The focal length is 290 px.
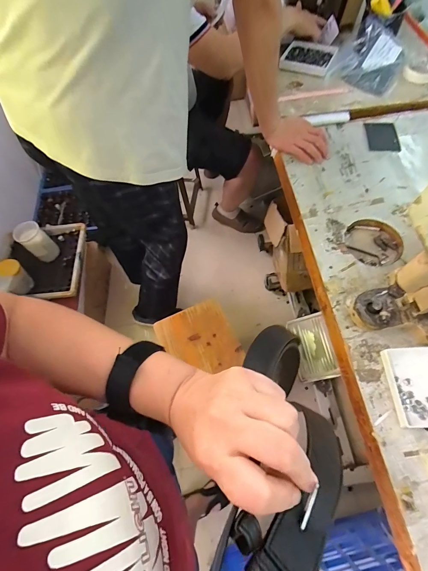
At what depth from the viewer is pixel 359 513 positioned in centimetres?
99.0

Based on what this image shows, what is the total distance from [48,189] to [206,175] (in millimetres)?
870

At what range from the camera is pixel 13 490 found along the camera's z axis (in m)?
0.146

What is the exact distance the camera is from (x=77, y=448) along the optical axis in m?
0.177

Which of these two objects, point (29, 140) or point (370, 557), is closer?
point (29, 140)

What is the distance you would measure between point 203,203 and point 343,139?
3.434ft

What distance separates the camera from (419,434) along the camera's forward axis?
45.6cm

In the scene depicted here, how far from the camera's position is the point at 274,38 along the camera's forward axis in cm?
58.4

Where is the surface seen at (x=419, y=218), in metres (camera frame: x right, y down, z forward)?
(0.243, -0.079, 0.342)

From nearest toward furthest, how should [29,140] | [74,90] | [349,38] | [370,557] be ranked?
[74,90] < [29,140] < [370,557] < [349,38]

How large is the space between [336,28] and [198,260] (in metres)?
1.037

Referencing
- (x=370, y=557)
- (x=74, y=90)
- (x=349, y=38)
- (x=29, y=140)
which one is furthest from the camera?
(x=349, y=38)

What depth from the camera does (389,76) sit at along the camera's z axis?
2.629ft

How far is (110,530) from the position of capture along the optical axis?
16.5cm

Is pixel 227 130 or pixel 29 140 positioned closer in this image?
pixel 29 140

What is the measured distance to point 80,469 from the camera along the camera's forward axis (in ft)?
0.562

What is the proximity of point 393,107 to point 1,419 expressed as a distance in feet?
3.358

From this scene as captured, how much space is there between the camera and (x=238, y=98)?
2155 millimetres

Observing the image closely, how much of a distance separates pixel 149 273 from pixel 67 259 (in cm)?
33.2

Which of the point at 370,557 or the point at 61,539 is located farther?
the point at 370,557

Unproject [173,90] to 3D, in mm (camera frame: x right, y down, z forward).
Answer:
(-78, -375, 557)

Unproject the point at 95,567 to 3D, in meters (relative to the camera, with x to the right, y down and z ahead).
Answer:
(-0.062, 0.148, 0.152)

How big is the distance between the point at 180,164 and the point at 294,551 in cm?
62.2
